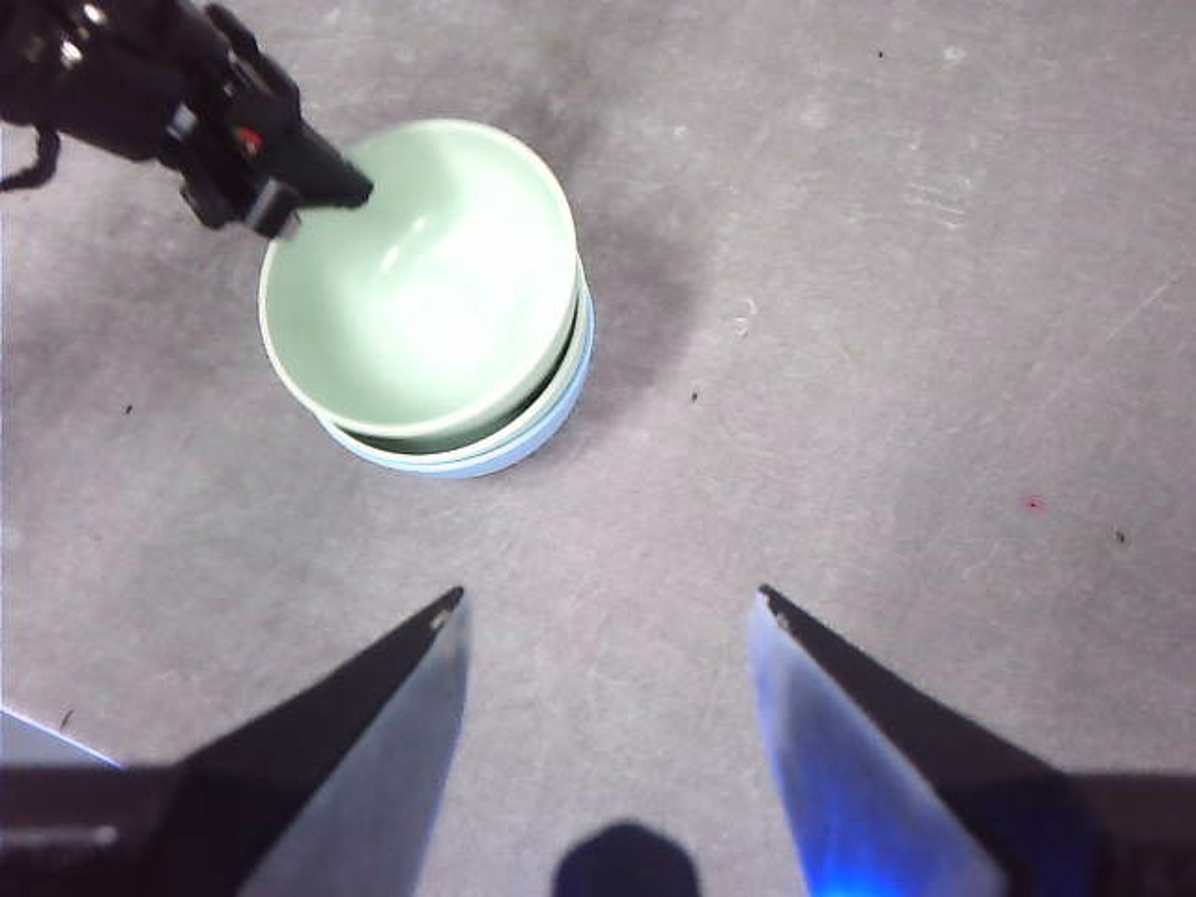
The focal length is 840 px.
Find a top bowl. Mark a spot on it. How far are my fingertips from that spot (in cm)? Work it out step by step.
Where the fingertips would meet: pixel (612, 608), depth ≈ 13.4 cm
Top bowl: pixel (417, 309), depth ≈ 38.9 cm
Ahead = object depth - fingertip depth = 38.9 - 13.4 = 25.5 cm
Right of the fingertips ≈ -9.0 cm
Down from the fingertips ≈ -8.9 cm
Straight-line distance = sqrt(ahead^2 + right^2 + down^2) = sqrt(25.5^2 + (-9.0)^2 + (-8.9)^2) = 28.5 cm
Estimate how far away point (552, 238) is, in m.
0.347
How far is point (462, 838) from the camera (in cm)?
35.1
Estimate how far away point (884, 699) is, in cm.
9.4
